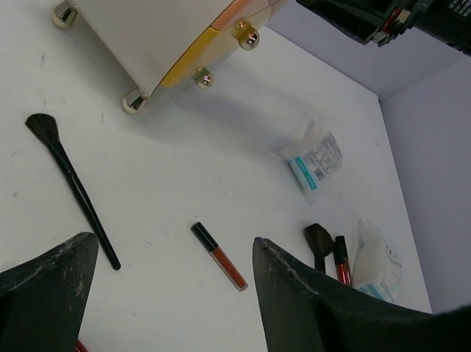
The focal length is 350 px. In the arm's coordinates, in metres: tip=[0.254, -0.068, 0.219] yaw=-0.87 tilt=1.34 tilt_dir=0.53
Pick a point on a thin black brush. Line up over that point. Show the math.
Thin black brush: at (41, 124)
Spot straight below the gripper: (45, 296)
Offset right in the picture ≈ -0.034 m
Offset up in the picture ≈ 0.162 m
Picture right, in the arm's axes = (cos(yaw), sin(yaw)) = (cos(-0.87), sin(-0.87)) = (0.645, -0.764)
Picture up, in the arm's axes = (-sin(yaw), cos(yaw)) = (0.764, 0.645)
Move = offset right × picture right + offset up × picture up = -0.034 × (0.645, -0.764) + 0.162 × (0.764, 0.645) = (0.102, 0.130) m
New position = tip + move = (0.254, -0.068) + (0.102, 0.130) = (0.356, 0.062) m
Length of the move = √(0.102² + 0.130²) = 0.165 m
Lined up before the move (within 0.02 m)? 0.165 ≥ 0.02, so no
